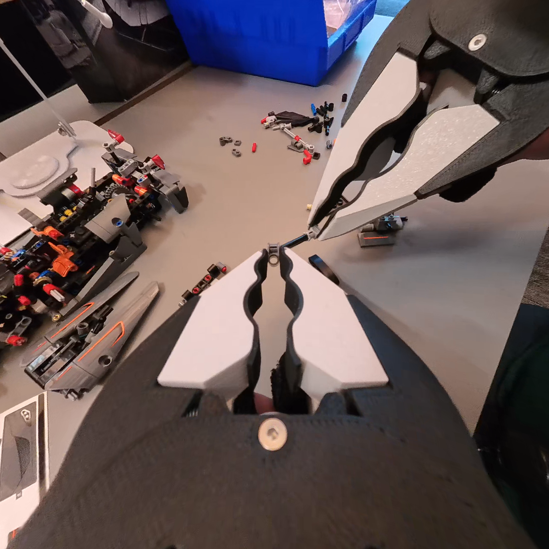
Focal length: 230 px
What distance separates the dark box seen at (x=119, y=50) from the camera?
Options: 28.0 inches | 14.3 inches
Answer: 14.3 inches
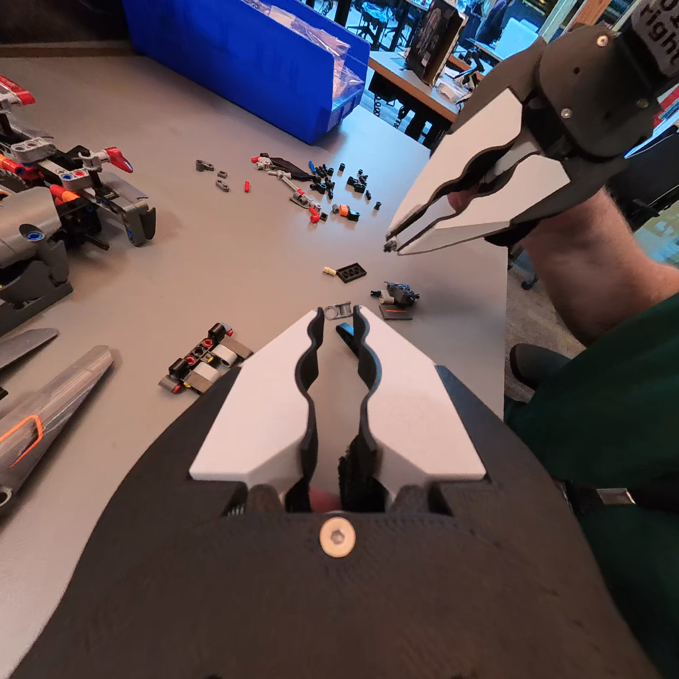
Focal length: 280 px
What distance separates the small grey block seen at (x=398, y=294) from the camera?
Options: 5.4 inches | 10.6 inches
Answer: 10.6 inches
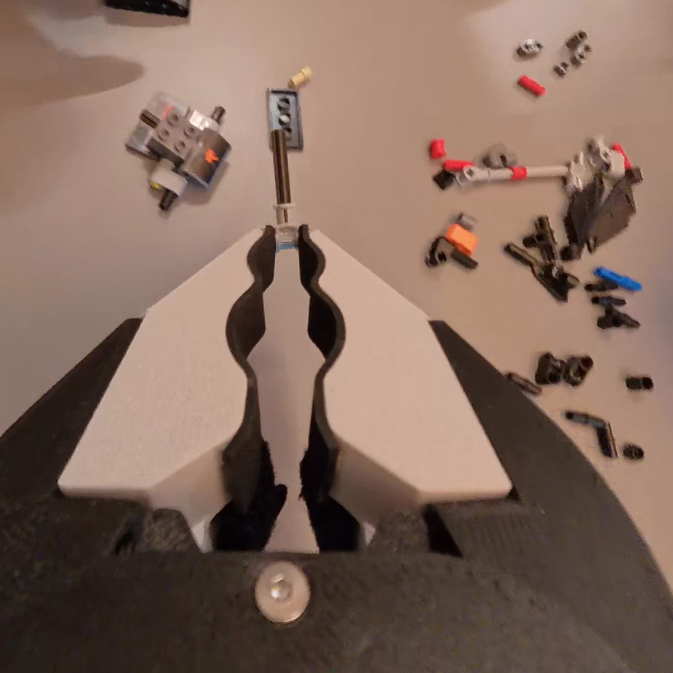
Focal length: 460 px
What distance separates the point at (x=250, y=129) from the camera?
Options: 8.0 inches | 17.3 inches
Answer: 8.0 inches
